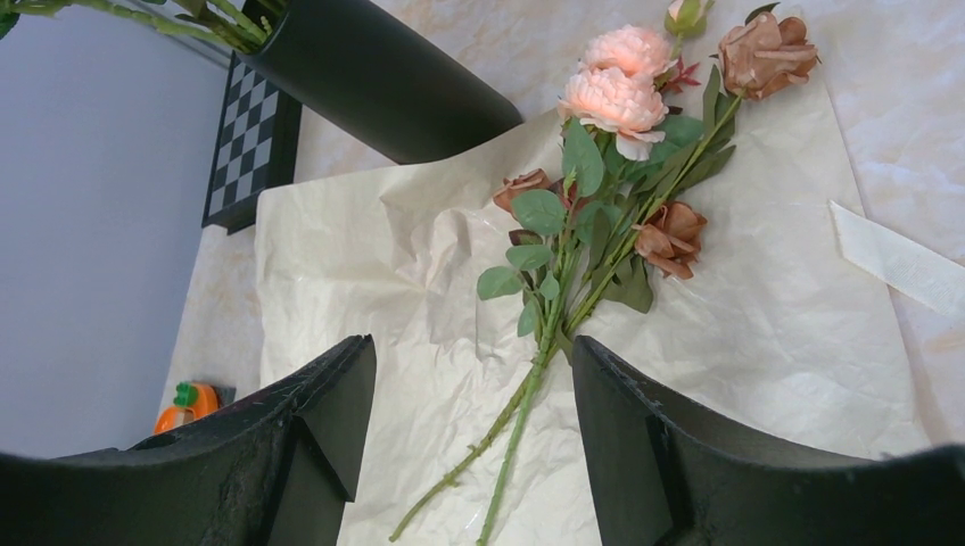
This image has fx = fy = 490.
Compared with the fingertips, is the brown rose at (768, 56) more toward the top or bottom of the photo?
top
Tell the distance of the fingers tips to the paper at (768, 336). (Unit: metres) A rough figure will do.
approximately 0.21 metres
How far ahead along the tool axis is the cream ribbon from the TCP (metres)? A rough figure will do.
approximately 0.08 metres
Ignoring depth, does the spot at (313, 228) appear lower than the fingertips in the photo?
no
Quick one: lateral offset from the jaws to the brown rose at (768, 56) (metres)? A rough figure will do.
0.16 metres right
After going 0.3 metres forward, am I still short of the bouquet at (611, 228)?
no
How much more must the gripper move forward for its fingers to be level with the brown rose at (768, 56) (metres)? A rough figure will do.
approximately 0.18 metres
